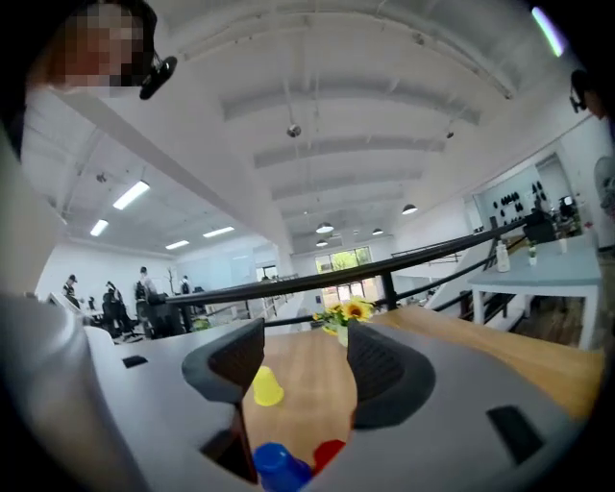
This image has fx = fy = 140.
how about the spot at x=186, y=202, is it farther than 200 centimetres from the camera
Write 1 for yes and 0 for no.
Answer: 1
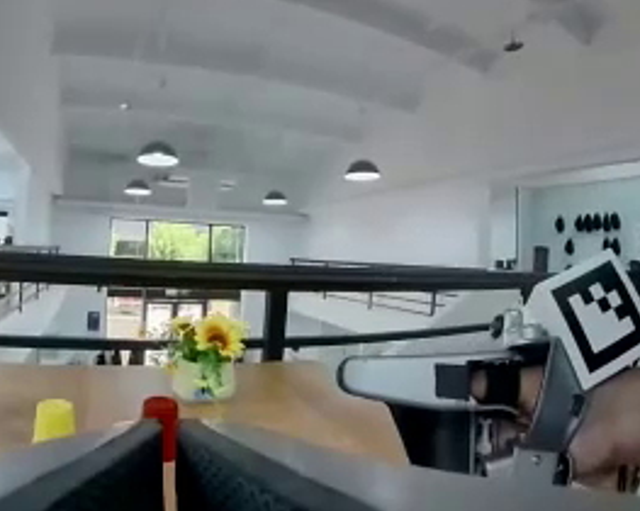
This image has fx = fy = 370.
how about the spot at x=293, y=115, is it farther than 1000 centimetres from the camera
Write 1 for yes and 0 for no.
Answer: 0
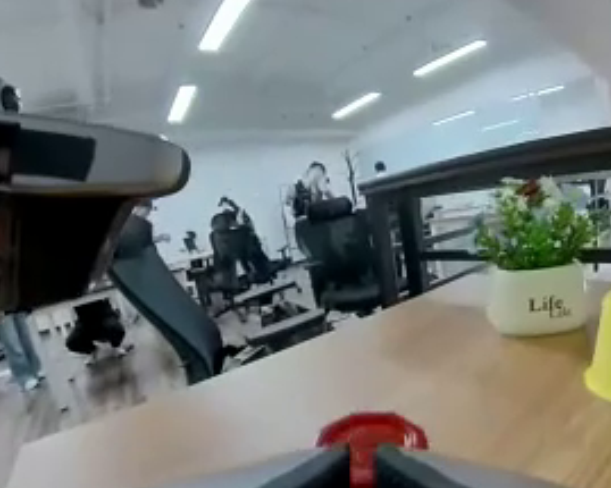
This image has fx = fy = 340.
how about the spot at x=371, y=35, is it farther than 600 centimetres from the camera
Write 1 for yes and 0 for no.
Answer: 0
